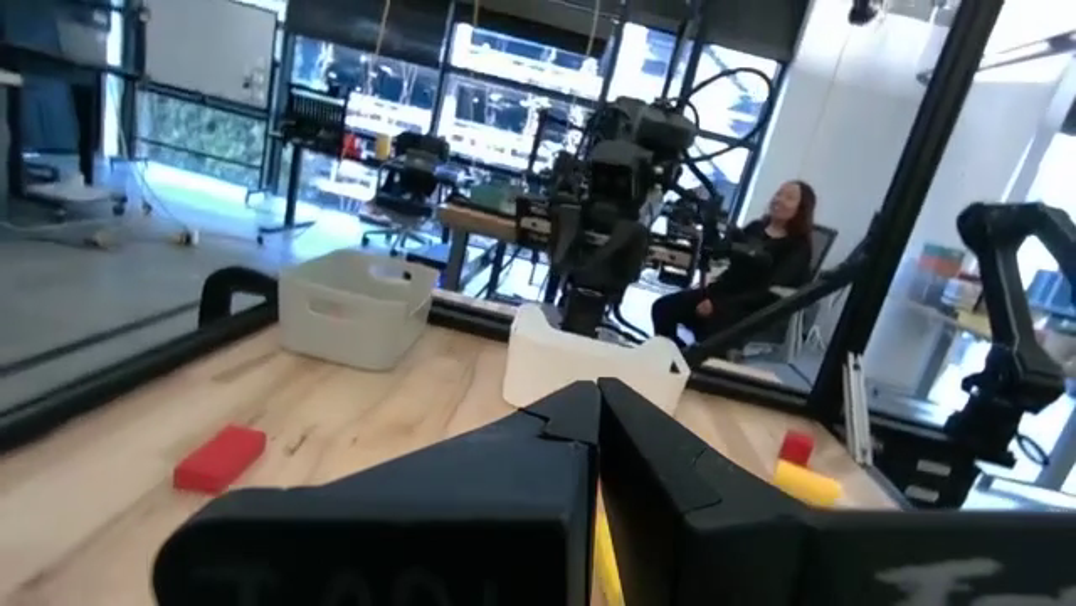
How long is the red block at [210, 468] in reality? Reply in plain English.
close to 0.06 meters
